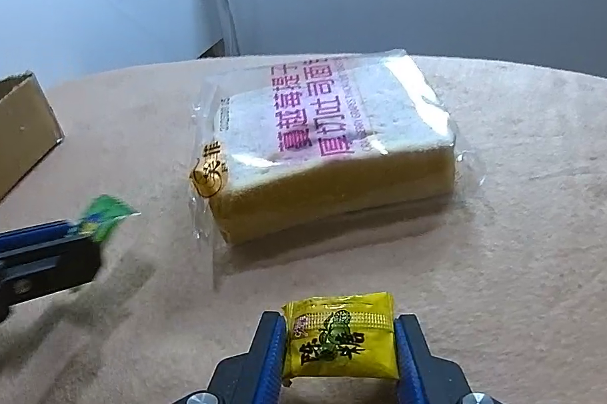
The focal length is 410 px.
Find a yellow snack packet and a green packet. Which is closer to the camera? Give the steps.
Yellow snack packet: pixel (340, 337), depth ~ 11.5 cm
Green packet: pixel (107, 211), depth ~ 16.1 cm
Comparison: 11.5 < 16.1
Closer to the camera: yellow snack packet
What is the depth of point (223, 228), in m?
0.16
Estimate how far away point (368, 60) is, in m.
0.20
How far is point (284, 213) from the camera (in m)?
0.17
